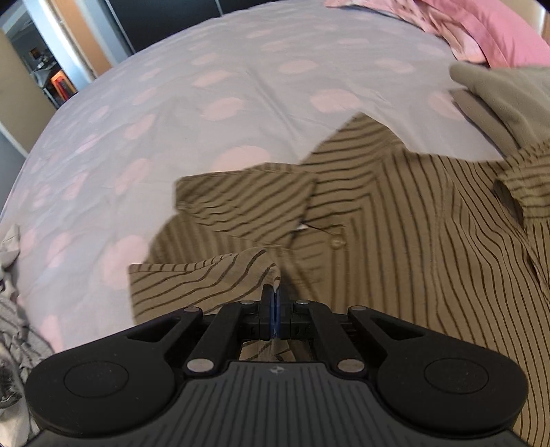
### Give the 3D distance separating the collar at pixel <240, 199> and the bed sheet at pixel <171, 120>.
~25.4 cm

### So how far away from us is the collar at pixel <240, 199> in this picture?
~24.3 cm

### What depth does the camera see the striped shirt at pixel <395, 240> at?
~18.4 cm

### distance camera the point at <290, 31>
~51.5 cm

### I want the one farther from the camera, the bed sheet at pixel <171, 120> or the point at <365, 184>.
The bed sheet at pixel <171, 120>

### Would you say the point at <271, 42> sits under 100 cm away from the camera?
Yes

